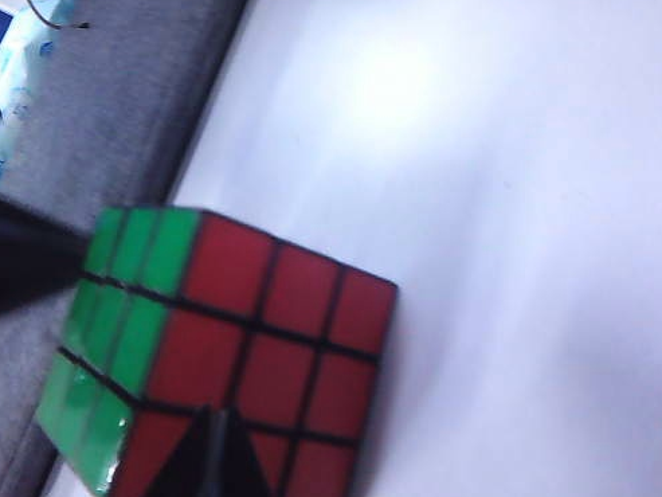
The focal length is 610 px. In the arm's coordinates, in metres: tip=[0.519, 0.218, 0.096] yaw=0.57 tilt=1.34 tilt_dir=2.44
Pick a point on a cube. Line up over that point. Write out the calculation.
Cube: at (200, 309)
Spot straight below the gripper: (451, 475)
Error right in the image: about -0.012 m
Error up in the image: about 0.023 m
Image right, in the arm's axes = (cos(yaw), sin(yaw)) = (cos(0.57), sin(0.57)) = (0.842, 0.540)
Image up, in the arm's axes = (-sin(yaw), cos(yaw)) = (-0.540, 0.842)
Move = error right * image right + error up * image up = -0.012 * (0.842, 0.540) + 0.023 * (-0.540, 0.842) = (-0.023, 0.013) m
Goal = tip + move = (0.519, 0.218) + (-0.023, 0.013) = (0.496, 0.231) m
Length of the move = sqrt((-0.023)^2 + 0.013^2) = 0.026 m
Lined up before the move (within 0.02 m)? 0.026 >= 0.02, so no
